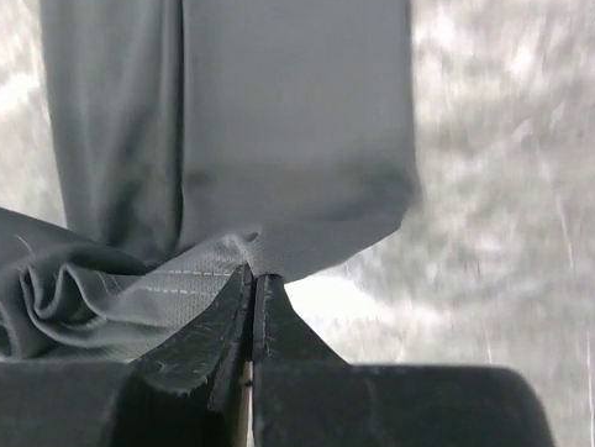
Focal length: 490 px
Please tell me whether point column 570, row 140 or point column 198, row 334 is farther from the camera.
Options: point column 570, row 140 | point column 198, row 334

point column 570, row 140

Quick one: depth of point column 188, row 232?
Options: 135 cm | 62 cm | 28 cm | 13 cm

28 cm

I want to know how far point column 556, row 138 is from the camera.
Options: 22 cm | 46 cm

22 cm

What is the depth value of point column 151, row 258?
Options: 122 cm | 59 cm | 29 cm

29 cm

